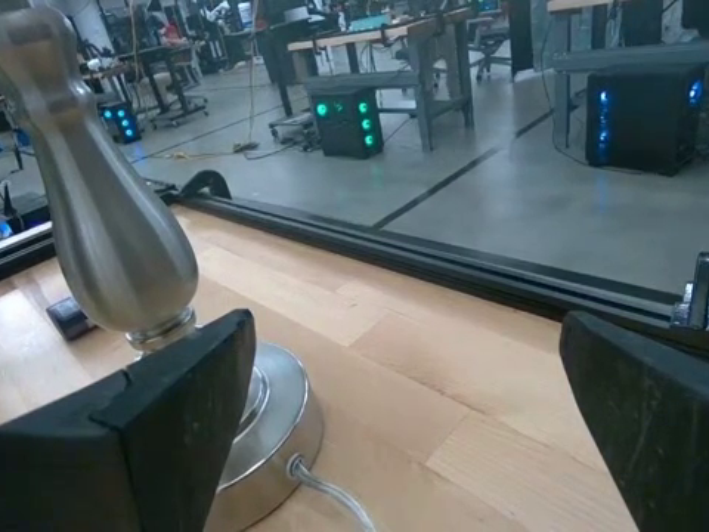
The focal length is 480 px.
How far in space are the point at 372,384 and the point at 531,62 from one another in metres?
3.74

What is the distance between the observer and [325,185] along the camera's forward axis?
268.1 centimetres

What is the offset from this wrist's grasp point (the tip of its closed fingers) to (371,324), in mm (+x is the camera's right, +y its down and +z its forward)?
(1, 27, 262)

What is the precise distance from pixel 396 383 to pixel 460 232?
1684 millimetres

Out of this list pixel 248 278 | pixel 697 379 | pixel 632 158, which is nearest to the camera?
pixel 697 379

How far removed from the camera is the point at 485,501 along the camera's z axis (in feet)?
0.76

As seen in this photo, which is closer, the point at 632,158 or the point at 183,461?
the point at 183,461

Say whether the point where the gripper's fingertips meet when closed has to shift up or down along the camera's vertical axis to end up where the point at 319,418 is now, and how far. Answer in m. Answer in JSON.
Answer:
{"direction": "down", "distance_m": 0.074}

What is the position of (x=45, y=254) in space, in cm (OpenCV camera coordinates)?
(-42.3, -1.5, 65.3)

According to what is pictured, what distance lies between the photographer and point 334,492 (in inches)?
9.72

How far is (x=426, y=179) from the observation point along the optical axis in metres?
2.47

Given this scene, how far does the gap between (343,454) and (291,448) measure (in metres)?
0.04

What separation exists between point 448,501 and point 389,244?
267 millimetres

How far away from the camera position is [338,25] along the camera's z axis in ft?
9.19

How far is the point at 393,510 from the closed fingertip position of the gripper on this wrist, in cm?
16.5

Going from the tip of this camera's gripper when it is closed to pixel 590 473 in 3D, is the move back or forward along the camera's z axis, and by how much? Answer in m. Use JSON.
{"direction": "forward", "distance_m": 0.119}

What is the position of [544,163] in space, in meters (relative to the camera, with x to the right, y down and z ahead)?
(0.966, -0.522, 2.401)

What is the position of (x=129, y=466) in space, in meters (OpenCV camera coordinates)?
(-0.029, 0.026, 0.061)

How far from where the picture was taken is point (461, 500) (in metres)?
0.23

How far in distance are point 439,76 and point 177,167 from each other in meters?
1.84

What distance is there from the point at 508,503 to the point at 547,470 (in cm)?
2.6

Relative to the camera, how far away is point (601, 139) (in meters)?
2.18

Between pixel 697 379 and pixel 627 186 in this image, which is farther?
pixel 627 186

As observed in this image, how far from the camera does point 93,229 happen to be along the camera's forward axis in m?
0.21

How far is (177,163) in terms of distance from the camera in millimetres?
3338

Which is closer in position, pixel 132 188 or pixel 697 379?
pixel 697 379

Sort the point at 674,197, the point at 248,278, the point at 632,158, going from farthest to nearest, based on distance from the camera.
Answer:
the point at 632,158, the point at 674,197, the point at 248,278
